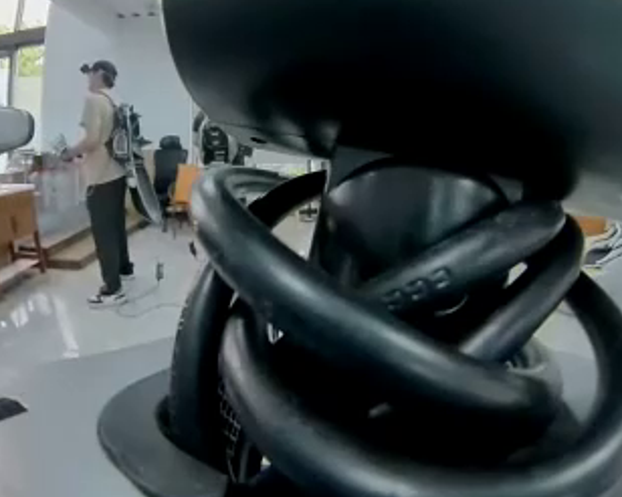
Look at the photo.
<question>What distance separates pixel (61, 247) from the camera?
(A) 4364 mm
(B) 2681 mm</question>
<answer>(B)</answer>
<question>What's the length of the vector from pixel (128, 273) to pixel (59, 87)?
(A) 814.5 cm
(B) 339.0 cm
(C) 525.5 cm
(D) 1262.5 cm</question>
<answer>(B)</answer>
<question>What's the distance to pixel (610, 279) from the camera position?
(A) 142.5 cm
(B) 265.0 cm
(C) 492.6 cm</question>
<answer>(A)</answer>
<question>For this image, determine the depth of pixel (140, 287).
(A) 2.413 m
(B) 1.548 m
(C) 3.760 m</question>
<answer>(A)</answer>
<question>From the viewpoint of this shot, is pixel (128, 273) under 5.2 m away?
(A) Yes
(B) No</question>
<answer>(A)</answer>
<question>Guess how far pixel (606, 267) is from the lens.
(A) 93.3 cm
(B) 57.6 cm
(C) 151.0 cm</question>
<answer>(C)</answer>
